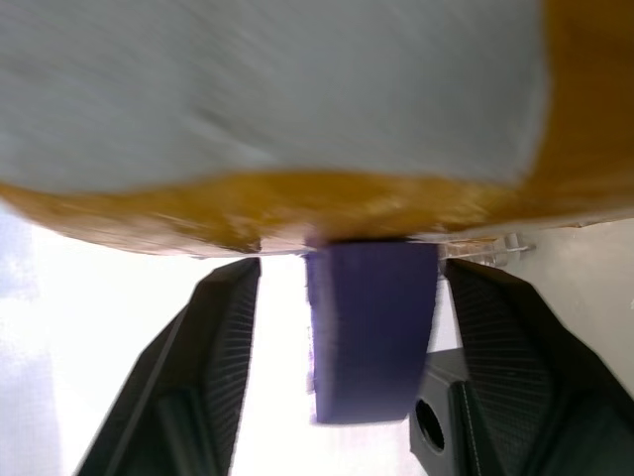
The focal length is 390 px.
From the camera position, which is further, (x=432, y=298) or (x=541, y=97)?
(x=432, y=298)

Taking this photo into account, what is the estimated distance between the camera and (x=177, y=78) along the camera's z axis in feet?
0.163

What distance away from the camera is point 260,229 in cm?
6.8

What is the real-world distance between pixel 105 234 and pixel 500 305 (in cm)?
7.6

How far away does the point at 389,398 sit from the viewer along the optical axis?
84 millimetres

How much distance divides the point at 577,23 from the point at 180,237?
0.217 feet

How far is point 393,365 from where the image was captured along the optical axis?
7.9 cm

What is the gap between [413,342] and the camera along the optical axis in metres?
0.076

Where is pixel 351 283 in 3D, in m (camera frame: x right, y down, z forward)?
(0.007, 0.008, 0.073)

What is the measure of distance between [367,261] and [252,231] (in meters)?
0.022

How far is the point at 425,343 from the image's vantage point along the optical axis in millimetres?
77

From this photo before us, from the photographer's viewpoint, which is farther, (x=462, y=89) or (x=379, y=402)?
(x=379, y=402)

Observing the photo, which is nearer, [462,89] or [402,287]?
[462,89]

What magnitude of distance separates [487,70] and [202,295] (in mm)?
63

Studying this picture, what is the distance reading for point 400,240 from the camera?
0.251 ft

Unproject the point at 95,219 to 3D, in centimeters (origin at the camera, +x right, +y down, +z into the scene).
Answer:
(-3.7, -0.3, 6.6)

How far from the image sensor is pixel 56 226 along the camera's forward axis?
0.224ft

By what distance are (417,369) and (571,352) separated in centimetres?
2.8

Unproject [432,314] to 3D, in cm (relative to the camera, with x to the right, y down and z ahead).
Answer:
(2.2, 1.4, 7.5)

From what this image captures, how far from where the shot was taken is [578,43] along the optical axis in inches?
1.90
